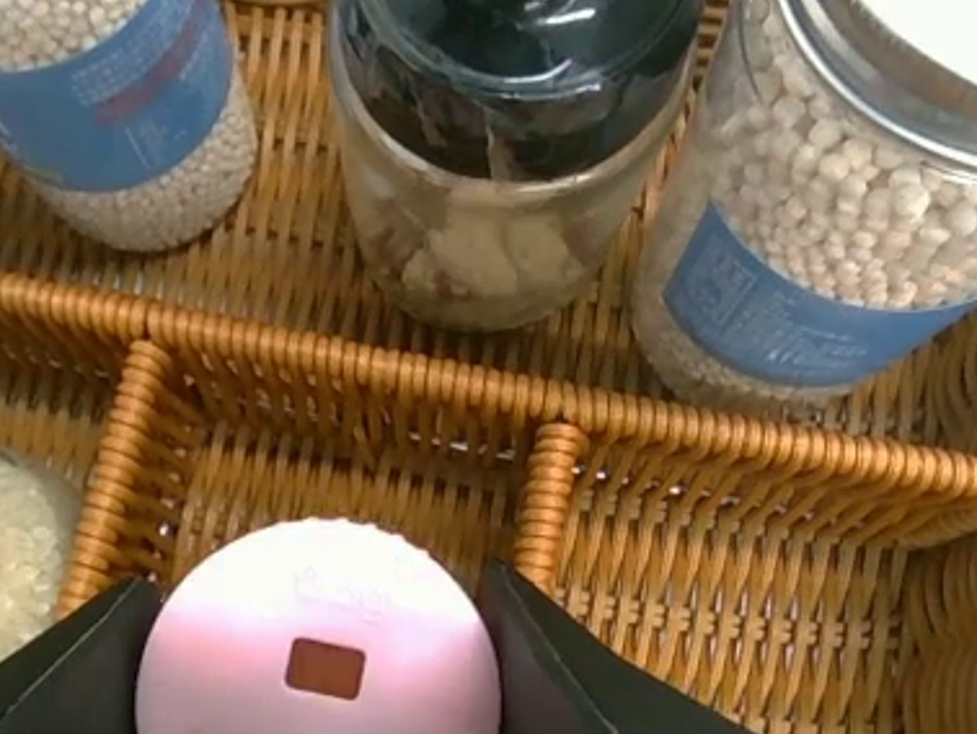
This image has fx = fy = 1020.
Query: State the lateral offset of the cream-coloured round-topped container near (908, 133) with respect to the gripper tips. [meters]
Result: right: 0.066 m
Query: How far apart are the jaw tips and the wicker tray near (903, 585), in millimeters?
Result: approx. 155 mm
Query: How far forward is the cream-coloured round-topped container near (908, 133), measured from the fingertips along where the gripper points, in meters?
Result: approx. 0.018 m
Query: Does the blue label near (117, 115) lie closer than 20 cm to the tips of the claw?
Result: yes
